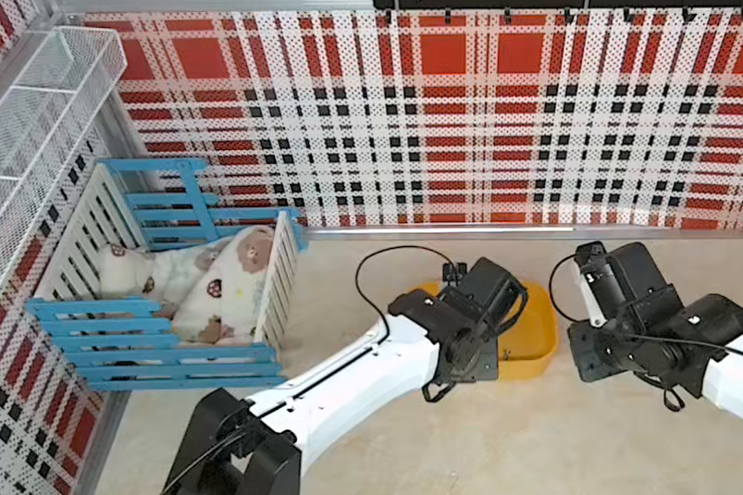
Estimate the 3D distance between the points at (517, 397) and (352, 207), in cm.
49.8
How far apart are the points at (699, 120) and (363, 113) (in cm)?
55.3
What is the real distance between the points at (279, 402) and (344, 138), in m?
0.71
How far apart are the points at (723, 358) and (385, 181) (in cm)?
81.0
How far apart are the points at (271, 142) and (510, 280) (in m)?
0.62
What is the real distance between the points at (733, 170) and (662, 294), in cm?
66.8
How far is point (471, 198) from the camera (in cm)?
126.2
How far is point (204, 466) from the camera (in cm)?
50.2
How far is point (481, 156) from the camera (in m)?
1.18
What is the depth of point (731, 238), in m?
1.26
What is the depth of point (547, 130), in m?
1.14
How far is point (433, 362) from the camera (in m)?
0.63
